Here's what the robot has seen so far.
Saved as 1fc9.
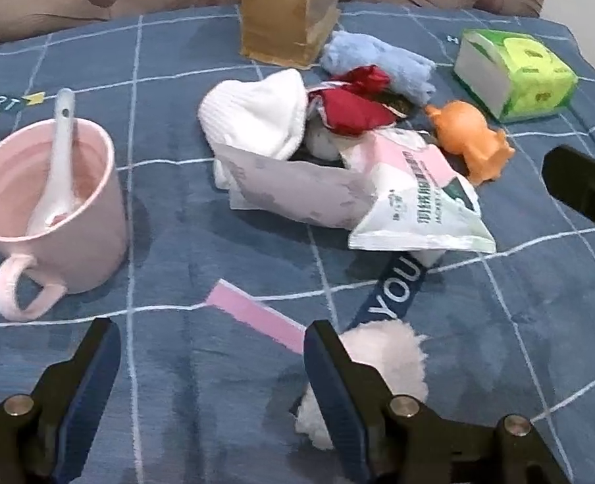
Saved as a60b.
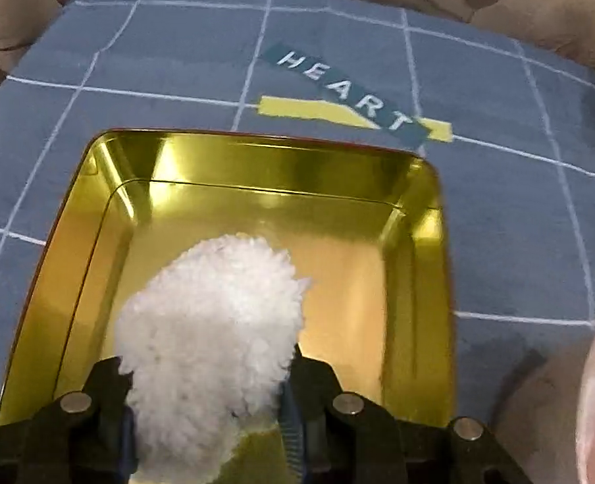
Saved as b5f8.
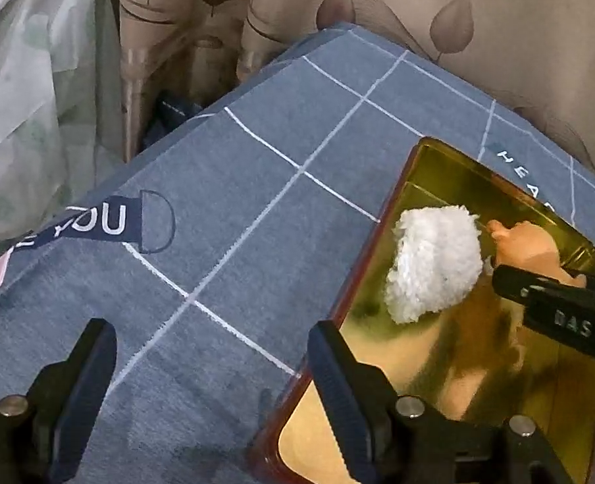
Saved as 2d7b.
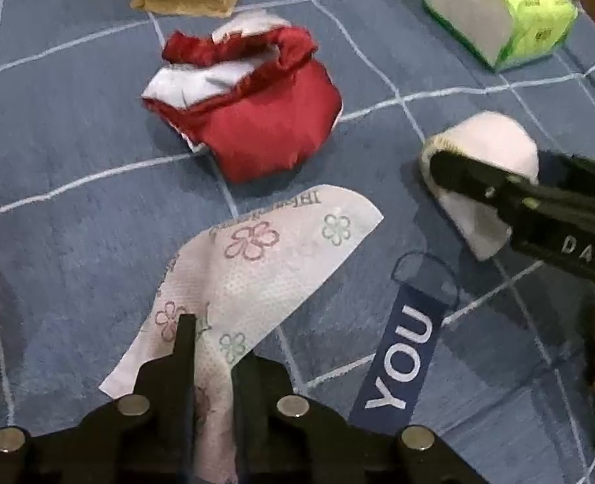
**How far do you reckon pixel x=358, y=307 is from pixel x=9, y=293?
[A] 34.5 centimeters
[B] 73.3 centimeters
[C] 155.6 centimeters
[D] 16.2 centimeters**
D

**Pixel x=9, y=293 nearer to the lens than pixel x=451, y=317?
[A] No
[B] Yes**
B

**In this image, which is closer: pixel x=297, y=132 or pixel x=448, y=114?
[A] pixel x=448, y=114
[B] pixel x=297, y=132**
B

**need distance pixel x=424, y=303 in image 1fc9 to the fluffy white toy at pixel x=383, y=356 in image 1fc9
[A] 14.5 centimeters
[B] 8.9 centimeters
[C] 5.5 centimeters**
B

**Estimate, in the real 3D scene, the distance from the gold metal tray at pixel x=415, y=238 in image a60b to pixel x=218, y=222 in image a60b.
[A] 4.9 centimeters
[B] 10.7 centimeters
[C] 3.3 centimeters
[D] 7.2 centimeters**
B

